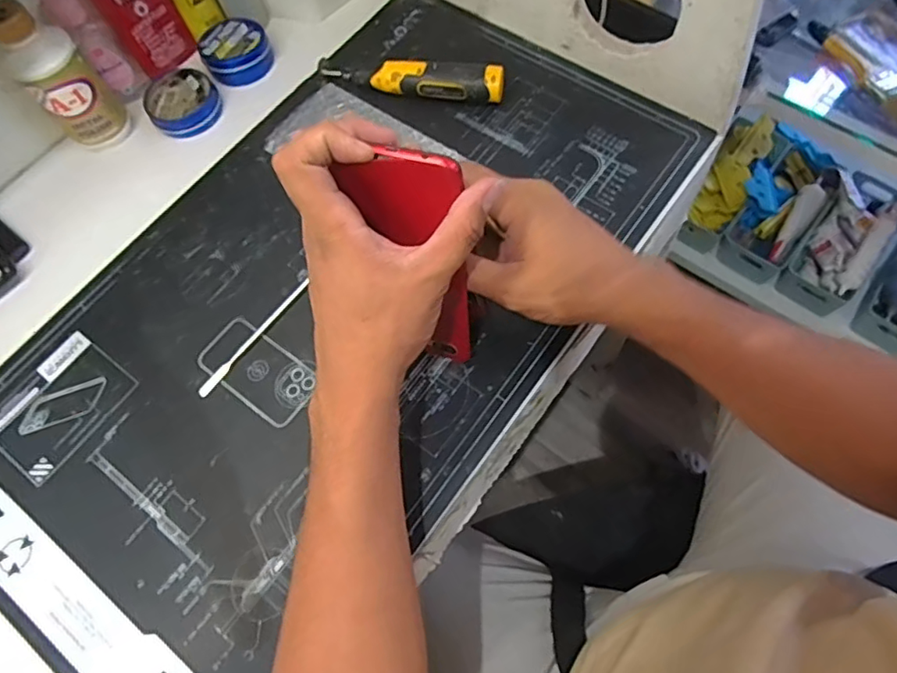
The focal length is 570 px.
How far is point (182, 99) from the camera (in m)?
0.503
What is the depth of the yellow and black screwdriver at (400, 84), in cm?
49.7
